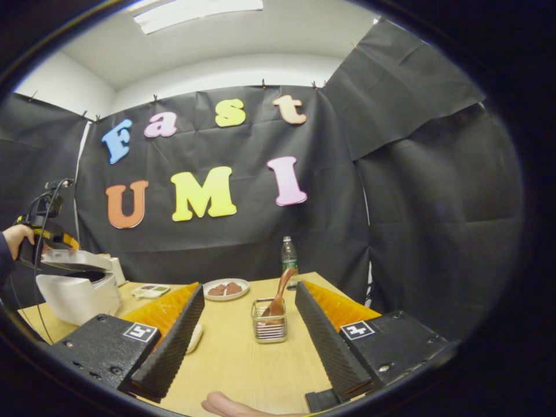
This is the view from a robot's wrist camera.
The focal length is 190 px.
Does the camera see point 209,259 from a shorter distance than the wooden spoon located at 278,296? no
I need to know which of point 397,209 and point 161,102 is farther from the camera. point 161,102
Which is at less depth: point 136,205 or point 248,136? point 136,205
